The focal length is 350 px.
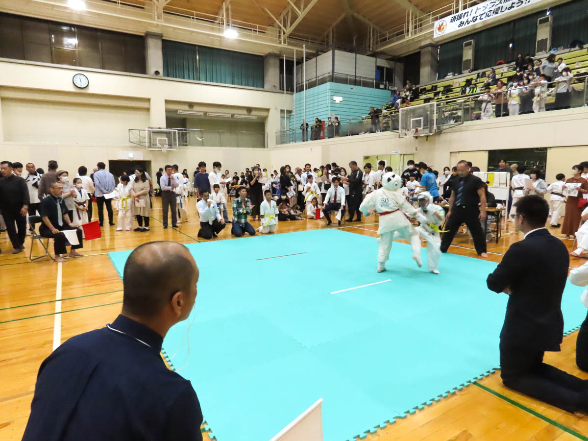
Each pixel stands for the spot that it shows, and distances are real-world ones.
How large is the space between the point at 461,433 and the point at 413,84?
25.1 meters

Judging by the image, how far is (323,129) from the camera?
19859 mm

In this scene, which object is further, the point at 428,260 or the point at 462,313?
the point at 428,260

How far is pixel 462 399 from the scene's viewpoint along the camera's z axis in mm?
2592

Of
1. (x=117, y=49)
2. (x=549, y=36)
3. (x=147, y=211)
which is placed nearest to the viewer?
(x=147, y=211)

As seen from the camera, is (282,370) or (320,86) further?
(320,86)

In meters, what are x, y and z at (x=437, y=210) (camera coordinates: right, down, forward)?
(2.26, -0.16, 5.57)

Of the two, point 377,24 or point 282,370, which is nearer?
point 282,370

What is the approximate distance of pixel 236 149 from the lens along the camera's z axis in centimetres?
2391

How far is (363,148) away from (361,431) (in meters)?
16.5

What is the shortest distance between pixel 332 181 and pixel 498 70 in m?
13.5

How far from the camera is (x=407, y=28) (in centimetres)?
2181

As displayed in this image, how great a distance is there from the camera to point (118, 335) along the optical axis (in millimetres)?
1046

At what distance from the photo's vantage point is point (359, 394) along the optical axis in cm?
262

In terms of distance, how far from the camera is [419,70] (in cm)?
2342

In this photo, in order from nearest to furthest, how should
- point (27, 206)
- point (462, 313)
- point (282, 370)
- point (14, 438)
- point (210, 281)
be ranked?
point (14, 438) < point (282, 370) < point (462, 313) < point (210, 281) < point (27, 206)

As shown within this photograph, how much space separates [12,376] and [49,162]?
18.1ft

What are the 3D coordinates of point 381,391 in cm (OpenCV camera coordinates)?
(65, 128, 265)

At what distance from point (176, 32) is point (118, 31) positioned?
3101mm

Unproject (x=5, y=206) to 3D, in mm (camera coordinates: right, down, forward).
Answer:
(-5337, -267, 6547)

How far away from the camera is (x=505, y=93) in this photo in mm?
11945

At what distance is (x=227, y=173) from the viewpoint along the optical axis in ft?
71.1

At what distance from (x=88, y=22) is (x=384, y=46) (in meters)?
17.1
